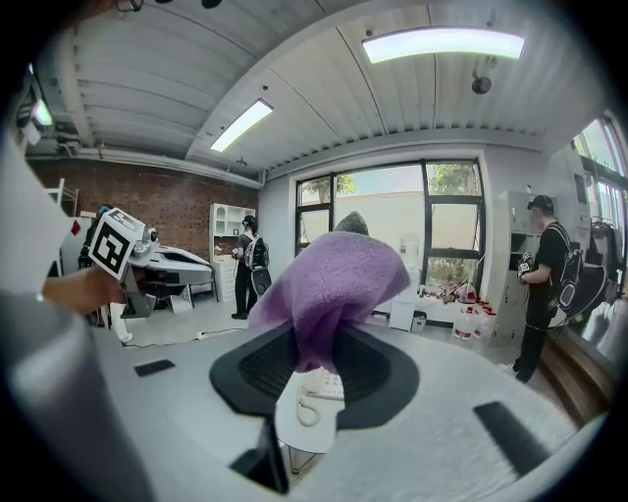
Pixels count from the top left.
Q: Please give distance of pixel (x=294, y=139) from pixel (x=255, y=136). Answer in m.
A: Approximately 0.68 m.
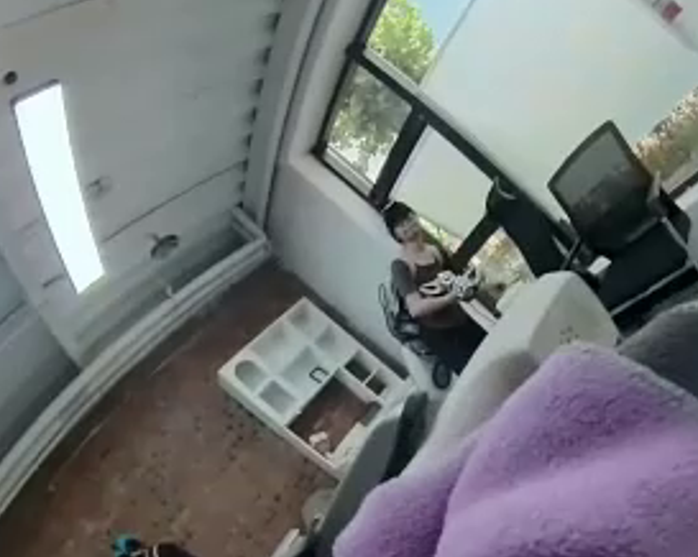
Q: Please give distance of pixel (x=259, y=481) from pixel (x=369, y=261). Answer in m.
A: Approximately 2.03 m.
